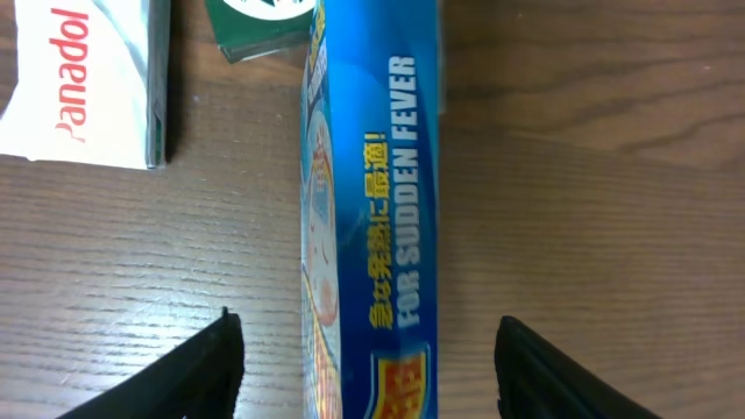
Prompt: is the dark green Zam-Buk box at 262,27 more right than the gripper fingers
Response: No

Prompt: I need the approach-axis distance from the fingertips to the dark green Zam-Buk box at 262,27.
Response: Approximately 0.094 meters

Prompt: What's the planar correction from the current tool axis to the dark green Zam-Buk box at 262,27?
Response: Left: 0.043 meters; up: 0.074 meters

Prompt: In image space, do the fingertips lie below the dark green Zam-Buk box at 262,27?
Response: Yes

